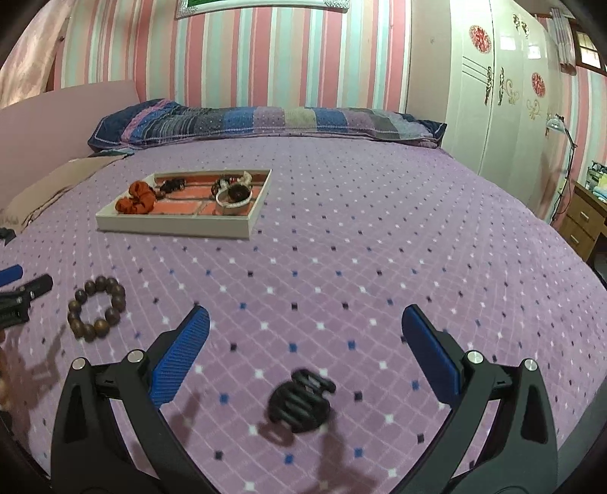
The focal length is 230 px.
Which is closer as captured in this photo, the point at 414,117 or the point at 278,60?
the point at 278,60

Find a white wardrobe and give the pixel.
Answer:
(505, 95)

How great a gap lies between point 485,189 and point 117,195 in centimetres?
119.8

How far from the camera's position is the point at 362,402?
0.503 feet

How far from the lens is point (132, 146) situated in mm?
1025

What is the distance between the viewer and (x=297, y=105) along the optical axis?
5.259 ft

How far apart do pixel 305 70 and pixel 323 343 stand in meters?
1.866

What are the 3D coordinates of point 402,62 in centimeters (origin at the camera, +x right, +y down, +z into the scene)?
(81.7, -147.2, 137.8)

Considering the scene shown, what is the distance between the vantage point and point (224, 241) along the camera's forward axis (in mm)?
333

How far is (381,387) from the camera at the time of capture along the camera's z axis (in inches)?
6.43

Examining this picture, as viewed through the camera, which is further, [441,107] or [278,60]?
[278,60]

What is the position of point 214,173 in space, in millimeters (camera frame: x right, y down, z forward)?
(-215, -167, 528)

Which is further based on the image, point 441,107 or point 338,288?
point 441,107

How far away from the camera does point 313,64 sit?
1.416m

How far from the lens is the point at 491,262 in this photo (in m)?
0.308

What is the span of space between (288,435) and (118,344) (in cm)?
18.9

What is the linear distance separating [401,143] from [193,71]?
1.645 m

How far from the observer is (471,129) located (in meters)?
1.132
